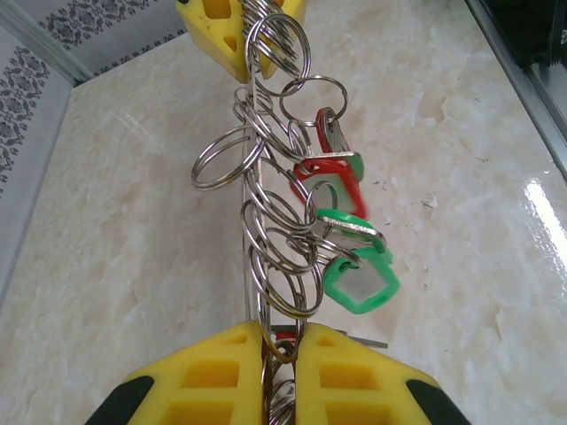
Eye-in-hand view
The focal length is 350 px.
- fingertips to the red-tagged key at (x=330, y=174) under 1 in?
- No
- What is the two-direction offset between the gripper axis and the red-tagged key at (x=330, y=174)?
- 0.6 in right, 1.3 in up
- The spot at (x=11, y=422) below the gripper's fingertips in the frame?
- Yes
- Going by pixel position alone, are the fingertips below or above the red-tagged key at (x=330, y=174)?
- Below
